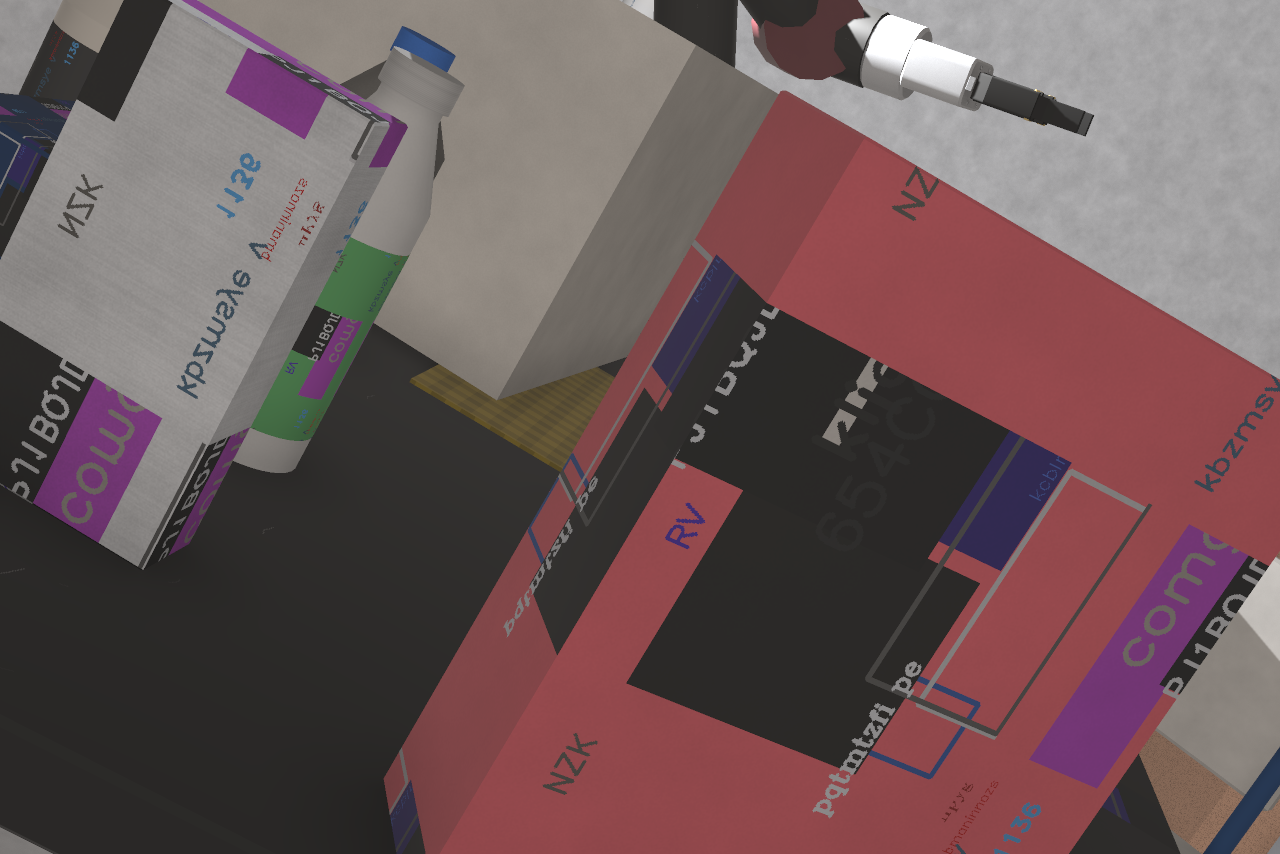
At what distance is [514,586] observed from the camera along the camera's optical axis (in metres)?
0.441

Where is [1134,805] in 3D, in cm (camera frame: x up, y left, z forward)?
(-13.5, -17.6, 58.3)

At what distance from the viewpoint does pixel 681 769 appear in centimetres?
41.8

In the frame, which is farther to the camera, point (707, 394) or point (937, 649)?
point (937, 649)

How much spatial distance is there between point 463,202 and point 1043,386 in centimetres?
54.3

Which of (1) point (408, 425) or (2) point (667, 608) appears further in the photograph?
(1) point (408, 425)

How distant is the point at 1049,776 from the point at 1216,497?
0.089 m

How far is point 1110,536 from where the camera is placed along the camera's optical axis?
0.424m

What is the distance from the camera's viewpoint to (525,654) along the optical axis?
0.415 metres

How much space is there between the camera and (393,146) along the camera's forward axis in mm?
503

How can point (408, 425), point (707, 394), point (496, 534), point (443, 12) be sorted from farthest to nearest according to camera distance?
point (443, 12) → point (408, 425) → point (496, 534) → point (707, 394)

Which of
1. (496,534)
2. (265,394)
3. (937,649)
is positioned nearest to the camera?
(937,649)

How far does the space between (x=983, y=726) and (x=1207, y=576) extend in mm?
72

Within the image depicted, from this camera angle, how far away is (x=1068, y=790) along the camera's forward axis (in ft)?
1.483

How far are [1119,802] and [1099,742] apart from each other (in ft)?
0.468

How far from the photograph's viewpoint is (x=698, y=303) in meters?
0.411

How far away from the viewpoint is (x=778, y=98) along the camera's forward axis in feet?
1.378

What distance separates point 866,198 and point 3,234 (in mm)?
367

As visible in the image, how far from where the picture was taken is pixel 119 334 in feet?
1.620

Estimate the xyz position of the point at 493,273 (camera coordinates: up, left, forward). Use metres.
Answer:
(0.084, 0.080, 0.897)

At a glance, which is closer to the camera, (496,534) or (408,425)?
(496,534)

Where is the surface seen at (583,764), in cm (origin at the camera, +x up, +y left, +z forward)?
(-8.5, 1.4, 41.1)

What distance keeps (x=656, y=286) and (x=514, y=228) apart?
0.281 metres
